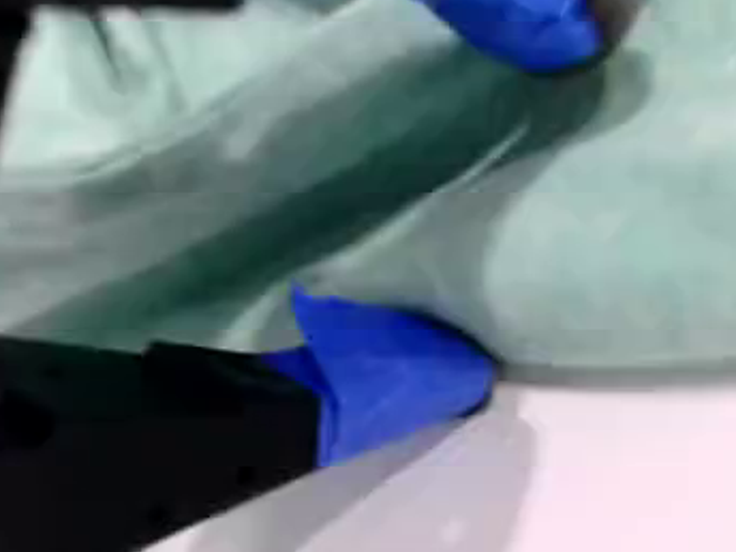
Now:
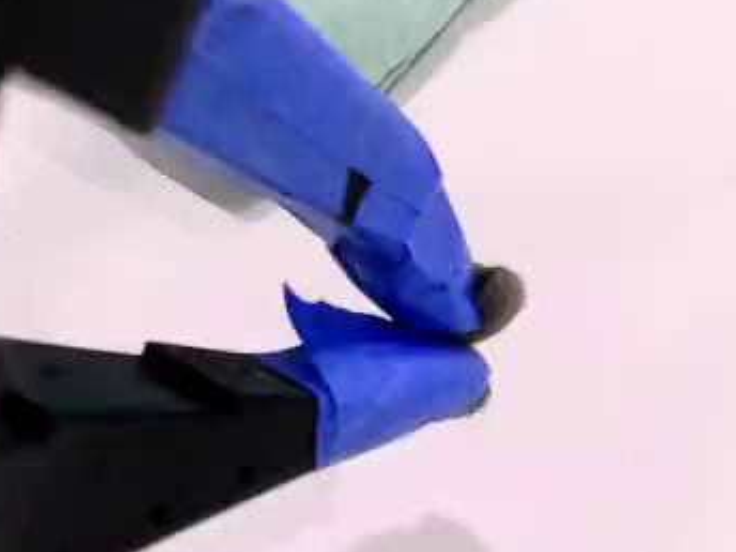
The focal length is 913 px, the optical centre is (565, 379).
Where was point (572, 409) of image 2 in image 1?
out of view
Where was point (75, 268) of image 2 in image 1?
out of view
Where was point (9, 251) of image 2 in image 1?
out of view
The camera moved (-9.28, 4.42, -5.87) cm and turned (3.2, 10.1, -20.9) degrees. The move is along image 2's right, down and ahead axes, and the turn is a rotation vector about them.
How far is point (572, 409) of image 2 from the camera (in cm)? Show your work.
Match in image 1: out of view, so can't triangulate
Estimated depth ≈ 17.7 cm
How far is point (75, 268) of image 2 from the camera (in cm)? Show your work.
Match in image 1: out of view, so can't triangulate
Estimated depth ≈ 20.5 cm
